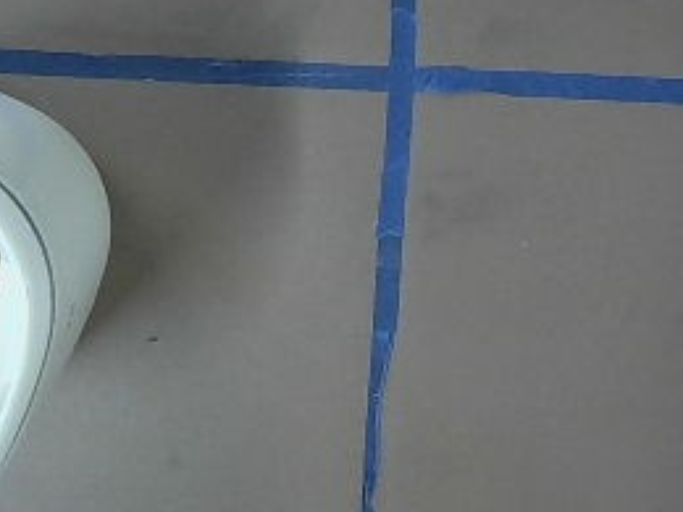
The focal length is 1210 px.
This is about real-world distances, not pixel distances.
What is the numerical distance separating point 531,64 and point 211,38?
4.85 inches

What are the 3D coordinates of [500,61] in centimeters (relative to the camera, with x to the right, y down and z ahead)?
(6.1, -7.4, 45.9)

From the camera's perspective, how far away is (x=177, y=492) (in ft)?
1.666

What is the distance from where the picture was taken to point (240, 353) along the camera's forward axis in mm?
492

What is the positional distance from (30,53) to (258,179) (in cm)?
10.1

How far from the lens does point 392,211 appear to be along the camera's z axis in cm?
47.6

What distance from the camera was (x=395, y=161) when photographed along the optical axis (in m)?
0.471

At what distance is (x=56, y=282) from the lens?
1.223ft

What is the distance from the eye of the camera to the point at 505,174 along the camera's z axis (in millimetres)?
471

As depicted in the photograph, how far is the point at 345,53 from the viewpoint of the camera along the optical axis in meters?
0.460

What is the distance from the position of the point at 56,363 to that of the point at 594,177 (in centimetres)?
21.3

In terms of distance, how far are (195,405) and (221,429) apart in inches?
0.56

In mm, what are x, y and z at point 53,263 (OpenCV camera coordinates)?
(-87, 2, 371)

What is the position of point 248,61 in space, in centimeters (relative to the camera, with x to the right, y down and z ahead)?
(-3.6, -7.5, 46.1)

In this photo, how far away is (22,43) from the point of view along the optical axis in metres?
0.461

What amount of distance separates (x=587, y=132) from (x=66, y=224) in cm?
20.0

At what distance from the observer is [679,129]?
46.5cm

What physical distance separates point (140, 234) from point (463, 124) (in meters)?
0.134
